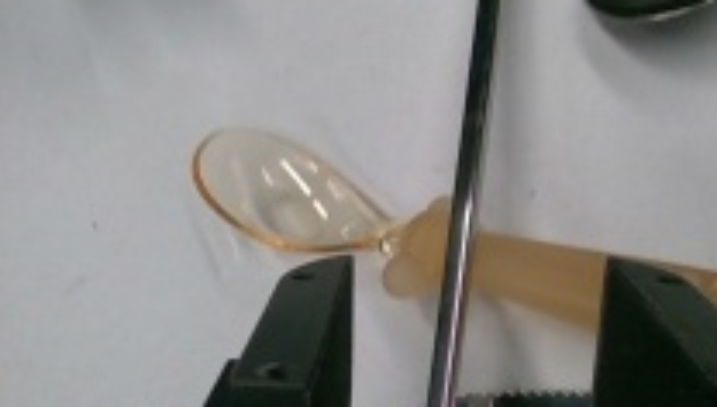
lens-to-pixel (139, 263) distance	178 mm
pixel (432, 336)/pixel (81, 53) farther from lens	pixel (81, 53)
the chopstick at (460, 260) camera distance	141 mm
front-most of pixel (487, 377), pixel (305, 288)	pixel (305, 288)
pixel (53, 236) camera depth	190 mm
estimated 3D distance, the chopstick at (460, 260) to pixel (139, 263)	79 mm
point-to-point distance pixel (81, 53)–pixel (432, 336)	142 mm
distance from camera to pixel (708, 156)	152 mm
